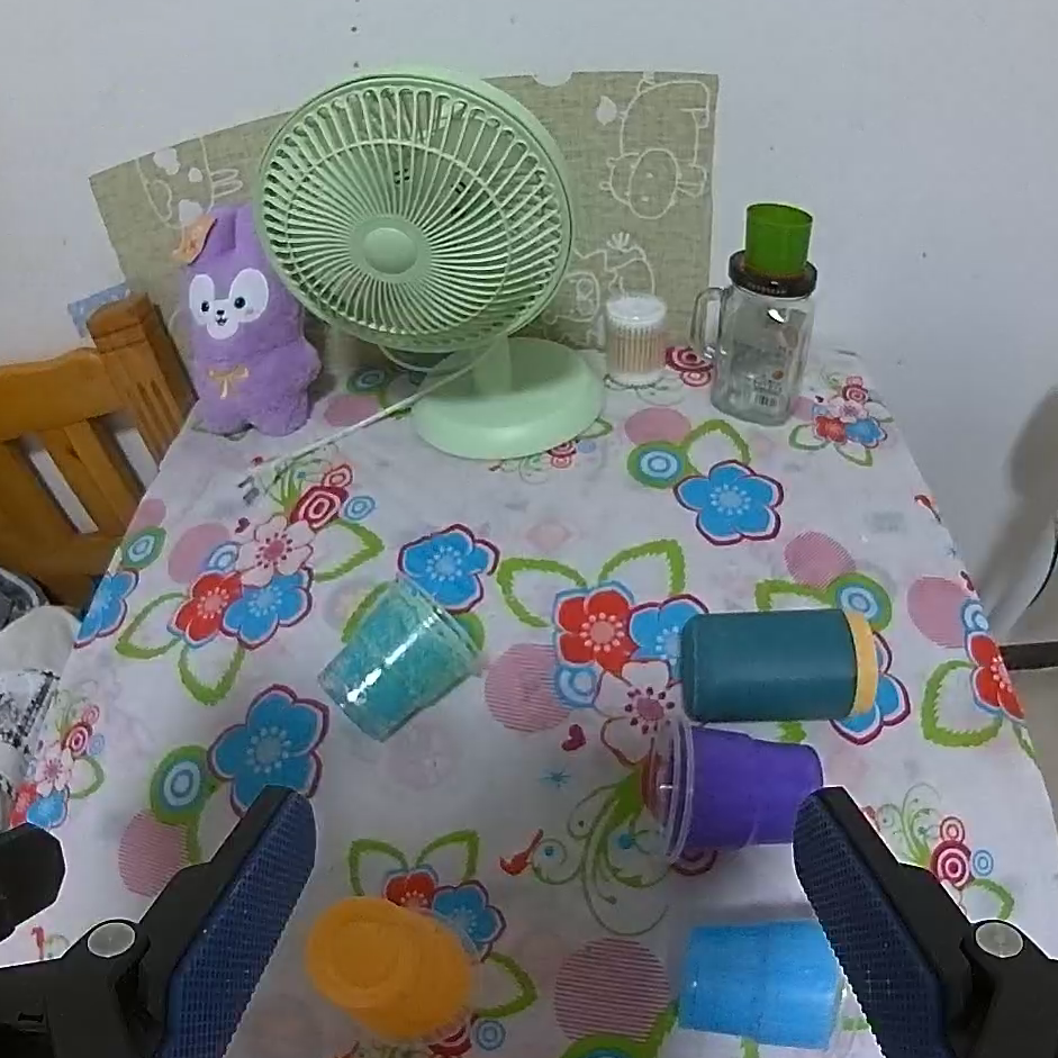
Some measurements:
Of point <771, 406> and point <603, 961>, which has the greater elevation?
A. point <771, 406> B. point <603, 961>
A
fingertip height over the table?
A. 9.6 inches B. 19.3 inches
A
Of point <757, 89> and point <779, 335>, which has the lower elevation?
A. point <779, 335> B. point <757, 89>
A
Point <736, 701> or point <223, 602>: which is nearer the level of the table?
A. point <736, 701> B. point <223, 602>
B
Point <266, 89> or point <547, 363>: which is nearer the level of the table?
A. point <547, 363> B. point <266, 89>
A
